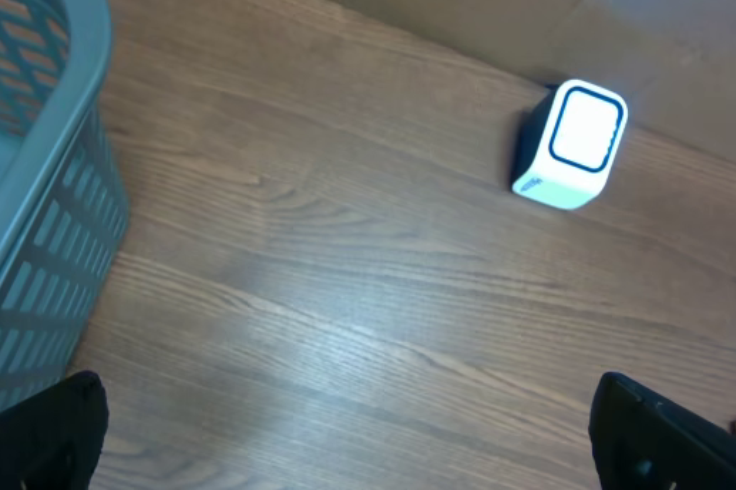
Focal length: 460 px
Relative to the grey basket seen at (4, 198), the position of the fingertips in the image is lower.
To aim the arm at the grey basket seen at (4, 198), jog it 142 mm left and 1 mm up.
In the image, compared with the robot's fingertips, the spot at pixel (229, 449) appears lower.
